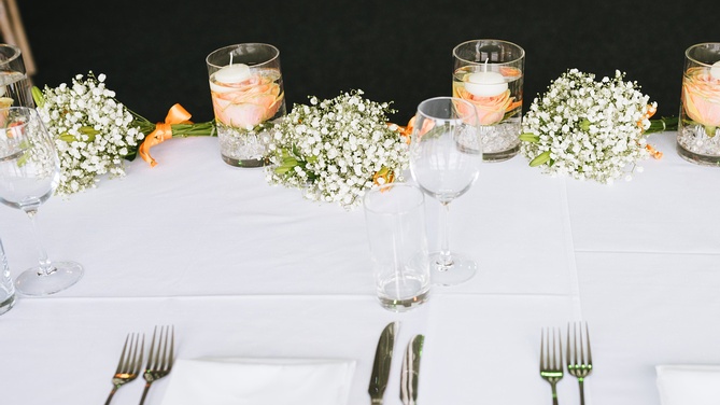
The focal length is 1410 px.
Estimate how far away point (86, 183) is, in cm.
172.9
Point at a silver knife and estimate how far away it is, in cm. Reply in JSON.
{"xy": [377, 396], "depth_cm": 135.3}
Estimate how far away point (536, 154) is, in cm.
180.2
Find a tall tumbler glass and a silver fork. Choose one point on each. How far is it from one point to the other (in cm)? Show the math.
Tall tumbler glass: pixel (398, 245), depth ≈ 147.6 cm
Silver fork: pixel (150, 376), depth ≈ 138.3 cm
Gap across the image ≈ 26.9 cm
Depth gap = 147.6 − 138.3 = 9.3 cm
Distance = √(gap across the image² + depth gap²) = √(26.9² + 9.3²) = 28.5 cm
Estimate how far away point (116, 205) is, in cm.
170.3
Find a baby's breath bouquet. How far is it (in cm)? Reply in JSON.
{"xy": [588, 127], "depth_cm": 173.1}
